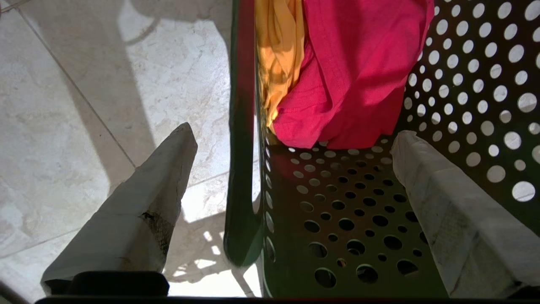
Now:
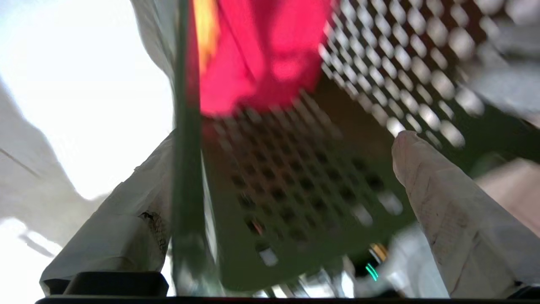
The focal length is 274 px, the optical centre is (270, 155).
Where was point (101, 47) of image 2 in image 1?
[215, 89]
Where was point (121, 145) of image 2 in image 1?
[220, 174]
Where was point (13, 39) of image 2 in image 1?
[159, 85]
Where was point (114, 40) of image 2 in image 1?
[226, 83]
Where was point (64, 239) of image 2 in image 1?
hidden
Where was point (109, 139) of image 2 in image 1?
[212, 168]
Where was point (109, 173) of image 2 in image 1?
[207, 200]
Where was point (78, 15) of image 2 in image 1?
[202, 65]
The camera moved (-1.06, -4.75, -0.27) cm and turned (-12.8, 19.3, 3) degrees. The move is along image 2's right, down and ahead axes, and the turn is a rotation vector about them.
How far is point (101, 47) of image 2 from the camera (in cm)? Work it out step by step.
Match in image 1: (215, 89)
Lens distortion: small
Without the rotation = (215, 89) rotated by (12.8, -19.3, -3) degrees = (90, 9)
Parallax in y = 9 − 47 = -38 px
Pixels from centre = 9 − 155 = -146 px
Depth = (focal length × move down − pixels from centre × move ahead) ÷ parallax = (274 × (-4.75) − (-146) × (-0.27)) ÷ (-38) = (-1301.5 − 39.42) ÷ (-38) = -1340.92 ÷ (-38) = 35.3 cm
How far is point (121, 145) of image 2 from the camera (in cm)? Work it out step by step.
Match in image 1: (220, 174)
Lens distortion: small
Without the rotation = (220, 174) rotated by (12.8, -19.3, -3) degrees = (112, 116)
Parallax in y = 116 − 145 = -29 px
Pixels from centre = 116 − 155 = -39 px
Depth = (focal length × move down − pixels from centre × move ahead) ÷ parallax = (274 × (-4.75) − (-39) × (-0.27)) ÷ (-29) = (-1301.5 − 10.53) ÷ (-29) = -1312.03 ÷ (-29) = 45.2 cm
